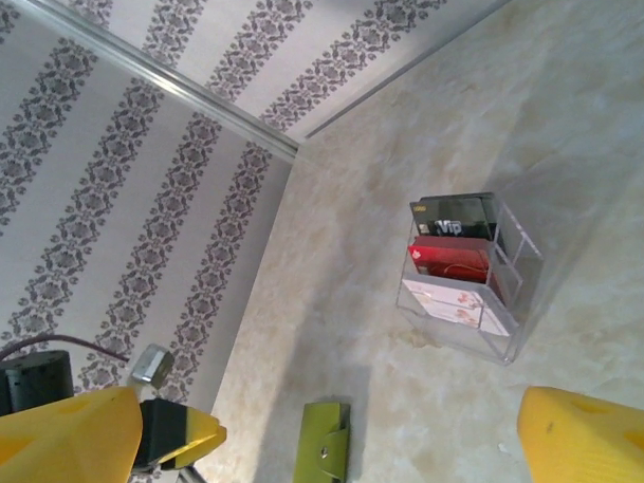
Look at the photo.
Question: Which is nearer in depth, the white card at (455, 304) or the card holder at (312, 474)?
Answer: The white card.

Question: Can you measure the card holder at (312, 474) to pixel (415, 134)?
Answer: 444 millimeters.

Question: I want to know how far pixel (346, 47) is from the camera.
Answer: 700 millimeters.

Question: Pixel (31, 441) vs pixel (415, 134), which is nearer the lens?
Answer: Pixel (31, 441).

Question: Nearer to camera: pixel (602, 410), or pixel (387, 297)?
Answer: Pixel (602, 410).

